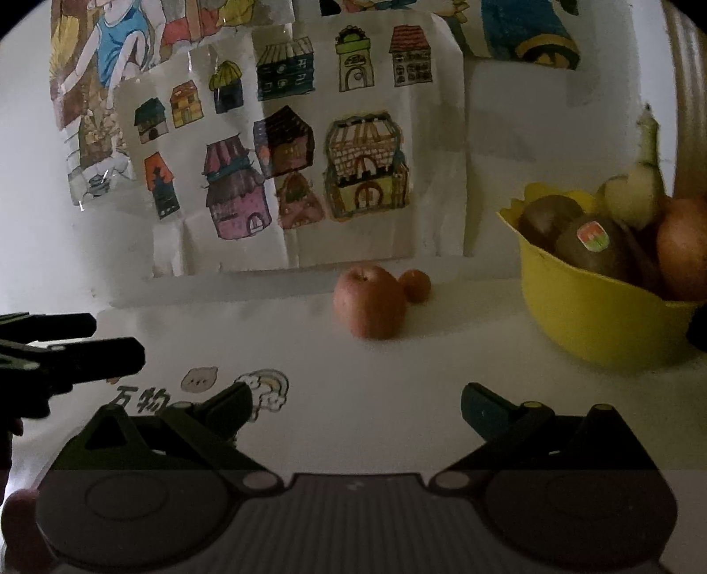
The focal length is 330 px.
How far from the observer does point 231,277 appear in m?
0.373

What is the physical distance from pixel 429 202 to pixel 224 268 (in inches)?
9.46

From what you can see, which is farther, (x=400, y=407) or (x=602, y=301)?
(x=400, y=407)

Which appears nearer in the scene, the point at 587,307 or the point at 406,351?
the point at 587,307

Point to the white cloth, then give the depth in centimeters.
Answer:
[442, 397], 22.6 centimeters

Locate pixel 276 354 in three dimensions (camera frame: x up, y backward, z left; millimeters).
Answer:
(-44, -294, 73)

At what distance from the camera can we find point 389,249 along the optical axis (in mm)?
340

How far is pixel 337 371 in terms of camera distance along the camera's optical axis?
26.6 centimetres

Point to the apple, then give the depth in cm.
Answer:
[370, 301], 26.9 cm

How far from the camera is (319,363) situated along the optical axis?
0.908 feet

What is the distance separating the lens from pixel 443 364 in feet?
0.827

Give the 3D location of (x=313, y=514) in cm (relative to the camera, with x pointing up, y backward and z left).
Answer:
(-3.4, -4.6, 0.7)

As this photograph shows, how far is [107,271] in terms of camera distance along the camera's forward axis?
0.399 metres

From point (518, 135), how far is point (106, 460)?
363 mm

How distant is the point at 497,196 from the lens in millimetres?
299

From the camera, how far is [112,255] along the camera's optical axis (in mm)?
382

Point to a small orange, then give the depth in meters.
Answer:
(415, 286), 0.321 meters

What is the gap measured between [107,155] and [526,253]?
47.8 cm

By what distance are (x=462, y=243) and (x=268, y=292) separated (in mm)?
227

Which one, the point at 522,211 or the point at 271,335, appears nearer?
the point at 522,211
